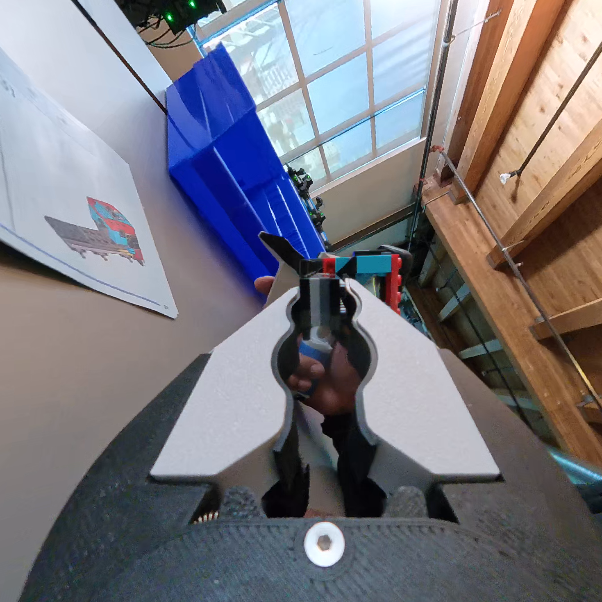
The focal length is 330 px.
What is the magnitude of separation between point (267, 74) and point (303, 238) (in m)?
3.19

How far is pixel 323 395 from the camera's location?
35.1 cm

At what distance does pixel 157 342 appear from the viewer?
0.18 meters

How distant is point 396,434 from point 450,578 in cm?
2.7

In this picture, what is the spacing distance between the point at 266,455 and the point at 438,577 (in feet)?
0.12

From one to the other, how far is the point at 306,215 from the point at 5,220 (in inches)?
17.06

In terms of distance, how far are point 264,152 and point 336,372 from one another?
431mm

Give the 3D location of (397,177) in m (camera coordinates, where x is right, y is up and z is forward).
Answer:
(1.476, 1.849, 5.042)

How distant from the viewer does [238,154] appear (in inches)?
23.32

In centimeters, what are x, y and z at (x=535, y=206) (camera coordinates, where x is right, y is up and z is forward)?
(248.6, 98.6, 339.0)

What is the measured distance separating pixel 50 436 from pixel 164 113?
0.43 meters

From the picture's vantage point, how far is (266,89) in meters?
3.18

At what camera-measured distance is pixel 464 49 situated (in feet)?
11.21

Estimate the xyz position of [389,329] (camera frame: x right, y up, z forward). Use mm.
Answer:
(28, -9, 101)

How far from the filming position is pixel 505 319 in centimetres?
465.9

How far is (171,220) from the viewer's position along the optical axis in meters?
0.29

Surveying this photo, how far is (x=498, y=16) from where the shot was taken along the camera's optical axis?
3.03 meters

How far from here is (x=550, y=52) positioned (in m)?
2.89
